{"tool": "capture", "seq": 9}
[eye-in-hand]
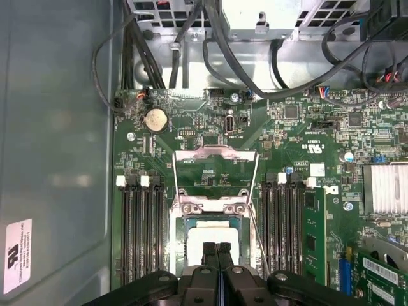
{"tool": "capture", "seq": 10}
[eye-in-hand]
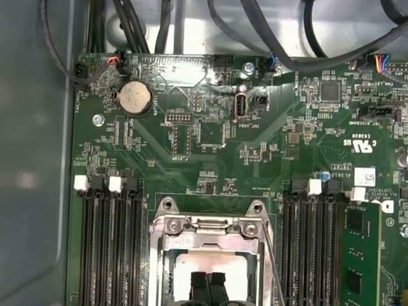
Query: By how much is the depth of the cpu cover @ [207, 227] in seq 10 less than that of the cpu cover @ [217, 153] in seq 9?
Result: 0.042 m
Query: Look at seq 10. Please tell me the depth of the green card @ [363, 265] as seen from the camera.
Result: Around 0.167 m
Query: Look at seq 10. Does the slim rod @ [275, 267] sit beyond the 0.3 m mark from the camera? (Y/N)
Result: N
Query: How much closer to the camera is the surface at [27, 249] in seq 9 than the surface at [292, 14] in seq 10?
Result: 0.095 m
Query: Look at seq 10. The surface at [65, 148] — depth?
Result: Around 0.190 m
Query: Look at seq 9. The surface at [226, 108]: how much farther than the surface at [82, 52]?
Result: Around 0.055 m
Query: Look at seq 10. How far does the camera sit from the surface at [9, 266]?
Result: Around 0.134 m
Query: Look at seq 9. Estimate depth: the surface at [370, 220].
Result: Around 0.222 m
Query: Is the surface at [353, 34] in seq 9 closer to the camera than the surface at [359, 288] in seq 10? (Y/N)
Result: N
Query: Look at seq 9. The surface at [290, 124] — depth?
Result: Around 0.230 m
